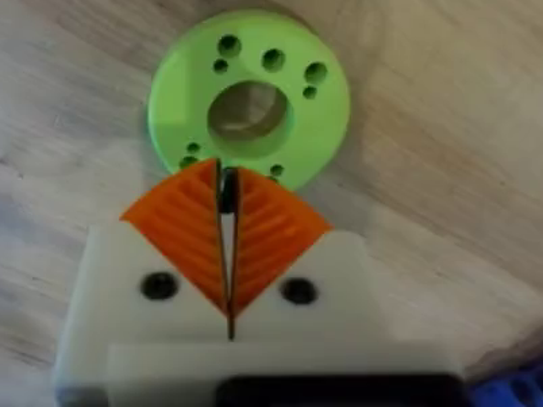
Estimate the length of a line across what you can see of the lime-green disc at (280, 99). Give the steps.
Actual size ≈ 8.6 cm
Opposite edges: (153, 81), (349, 110)
Apparent size = √((349 − 153)² + (110 − 81)²) = 198 px
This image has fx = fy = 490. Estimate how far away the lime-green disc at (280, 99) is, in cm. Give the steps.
Distance = focal length × actual size / apparent size = 490 × 8.6 / 198 = 21.3 cm
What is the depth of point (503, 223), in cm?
28.1
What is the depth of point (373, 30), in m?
0.219
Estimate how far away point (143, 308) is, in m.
0.134
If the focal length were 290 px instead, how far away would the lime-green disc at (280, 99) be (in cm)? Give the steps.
Distance = focal length × actual size / apparent size = 290 × 8.6 / 198 = 12.6 cm
